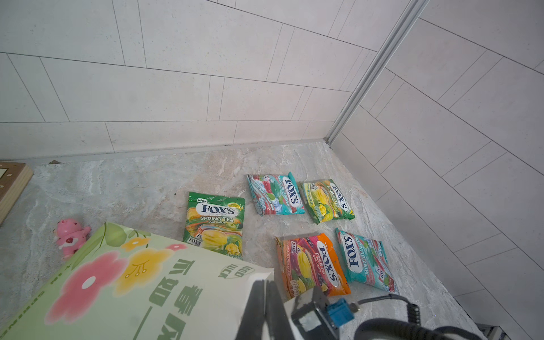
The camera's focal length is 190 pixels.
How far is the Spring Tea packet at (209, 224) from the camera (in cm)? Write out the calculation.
Real span: about 12.1 cm
Edges: (186, 222), (242, 228)
Span in the image = sqrt((242 - 186)^2 + (228 - 222)^2) = 56 px
Distance from the camera = focal length * real span / span in the image = 190 * 12.1 / 56 = 41.1 cm
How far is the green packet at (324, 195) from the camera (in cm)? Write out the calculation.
Real span: about 11.5 cm
Edges: (319, 181), (333, 219)
Span in the image = sqrt((333 - 319)^2 + (219 - 181)^2) = 40 px
Distance from the camera = focal length * real span / span in the image = 190 * 11.5 / 40 = 54.6 cm
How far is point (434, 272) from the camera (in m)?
0.61
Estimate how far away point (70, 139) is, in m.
0.44
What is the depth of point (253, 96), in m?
0.56
